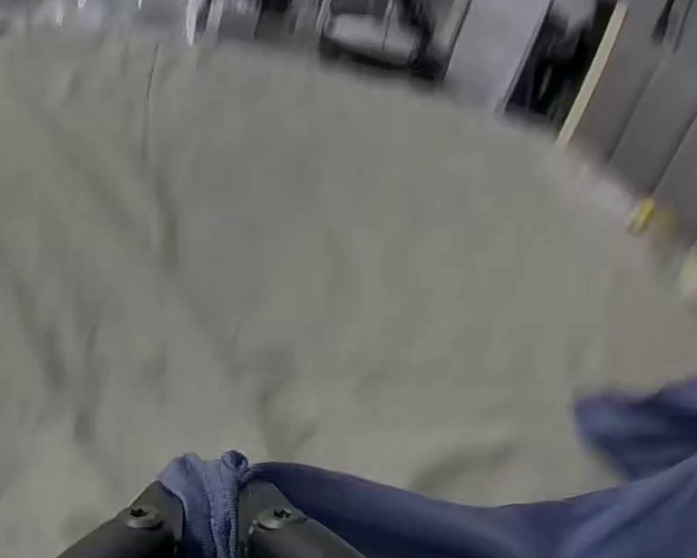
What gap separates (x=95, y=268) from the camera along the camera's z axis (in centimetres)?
31.1

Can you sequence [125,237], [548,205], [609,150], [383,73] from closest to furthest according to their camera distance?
[125,237] < [548,205] < [609,150] < [383,73]

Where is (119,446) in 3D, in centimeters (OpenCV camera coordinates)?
(-11.4, 8.9, 22.8)

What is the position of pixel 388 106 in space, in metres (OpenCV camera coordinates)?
(0.081, -0.305, 0.864)

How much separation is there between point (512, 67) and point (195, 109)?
2.700 metres

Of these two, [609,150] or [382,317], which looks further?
[609,150]

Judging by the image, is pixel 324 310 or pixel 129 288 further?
pixel 324 310

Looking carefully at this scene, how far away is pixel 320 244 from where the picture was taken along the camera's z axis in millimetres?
440

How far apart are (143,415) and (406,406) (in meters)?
0.176

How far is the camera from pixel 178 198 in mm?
410

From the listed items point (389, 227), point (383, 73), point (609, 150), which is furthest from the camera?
point (383, 73)

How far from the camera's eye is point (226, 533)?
0.090 meters

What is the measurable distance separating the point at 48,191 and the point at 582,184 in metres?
0.961

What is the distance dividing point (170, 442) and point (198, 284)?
0.426 ft

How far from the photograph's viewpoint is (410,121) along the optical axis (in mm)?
832

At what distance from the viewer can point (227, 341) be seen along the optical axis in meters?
0.314

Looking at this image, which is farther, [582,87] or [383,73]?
[383,73]

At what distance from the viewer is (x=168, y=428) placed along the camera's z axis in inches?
9.84

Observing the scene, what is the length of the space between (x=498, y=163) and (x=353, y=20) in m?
2.191

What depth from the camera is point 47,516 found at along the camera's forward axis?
0.184 meters

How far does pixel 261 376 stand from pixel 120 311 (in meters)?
0.100

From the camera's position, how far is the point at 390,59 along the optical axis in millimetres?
2579

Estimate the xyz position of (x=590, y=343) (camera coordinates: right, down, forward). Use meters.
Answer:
(0.268, 0.068, 0.512)
